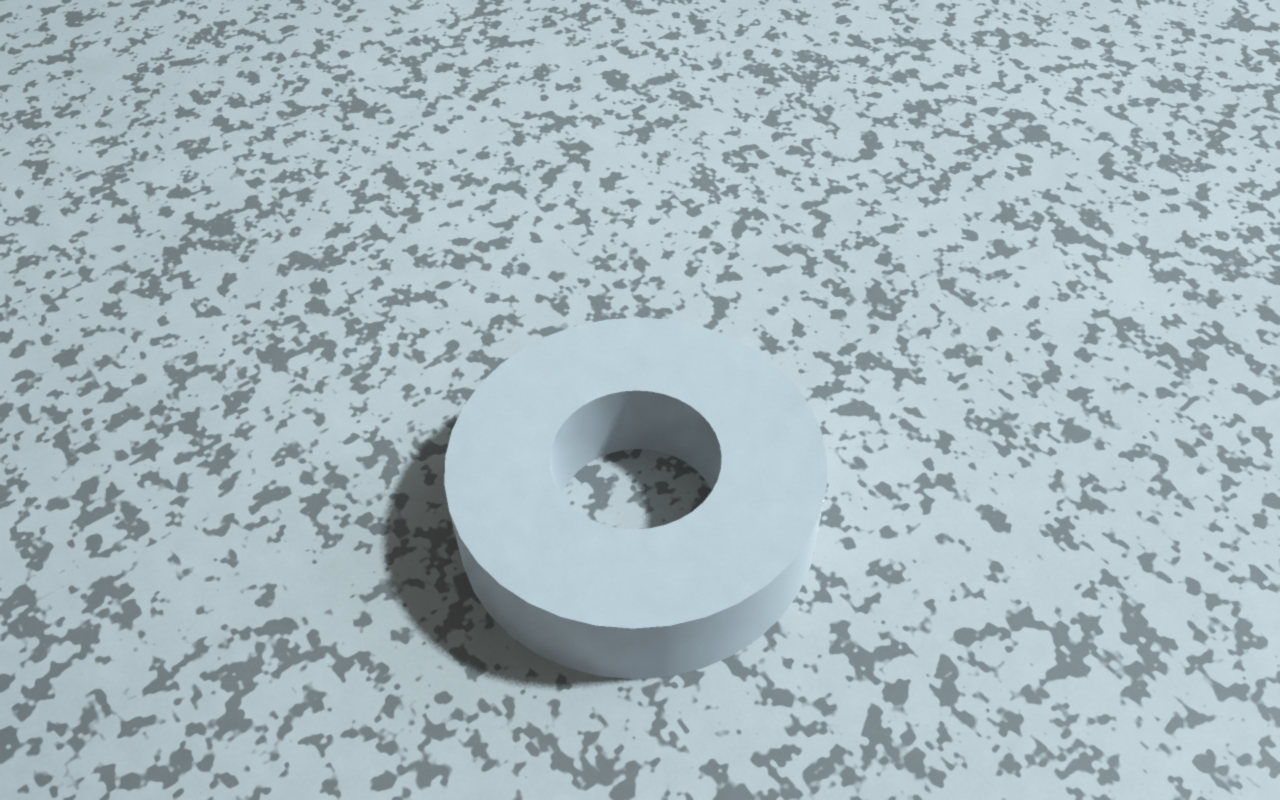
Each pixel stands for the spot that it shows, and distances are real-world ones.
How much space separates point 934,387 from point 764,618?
72mm

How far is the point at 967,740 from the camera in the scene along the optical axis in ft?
0.647

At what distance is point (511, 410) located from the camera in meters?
0.220

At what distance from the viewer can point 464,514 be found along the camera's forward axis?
0.205 meters

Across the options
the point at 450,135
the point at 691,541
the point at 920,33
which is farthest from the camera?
the point at 920,33

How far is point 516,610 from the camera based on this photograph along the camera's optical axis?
0.656 ft

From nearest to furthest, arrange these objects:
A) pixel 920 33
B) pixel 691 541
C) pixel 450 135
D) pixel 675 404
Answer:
pixel 691 541
pixel 675 404
pixel 450 135
pixel 920 33

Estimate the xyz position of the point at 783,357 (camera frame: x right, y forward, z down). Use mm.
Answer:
(32, 253, -9)

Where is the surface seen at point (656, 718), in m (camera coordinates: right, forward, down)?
(0.003, 0.201, 0.056)

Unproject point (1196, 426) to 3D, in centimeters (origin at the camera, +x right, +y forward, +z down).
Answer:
(11.6, 24.0, 0.6)

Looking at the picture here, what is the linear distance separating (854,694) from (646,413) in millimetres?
67

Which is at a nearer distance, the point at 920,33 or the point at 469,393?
the point at 469,393

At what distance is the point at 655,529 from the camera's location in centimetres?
20.3

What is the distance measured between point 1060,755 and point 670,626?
0.232 feet

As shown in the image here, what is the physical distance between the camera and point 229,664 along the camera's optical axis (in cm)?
20.8

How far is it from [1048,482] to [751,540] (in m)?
0.070

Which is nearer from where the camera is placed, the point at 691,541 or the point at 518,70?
the point at 691,541

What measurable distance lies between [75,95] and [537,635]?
220 millimetres

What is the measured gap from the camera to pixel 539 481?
21.0 cm

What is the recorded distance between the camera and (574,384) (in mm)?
224

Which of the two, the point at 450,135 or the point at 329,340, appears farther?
the point at 450,135

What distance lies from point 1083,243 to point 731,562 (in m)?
0.136

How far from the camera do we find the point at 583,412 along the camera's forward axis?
22.3cm
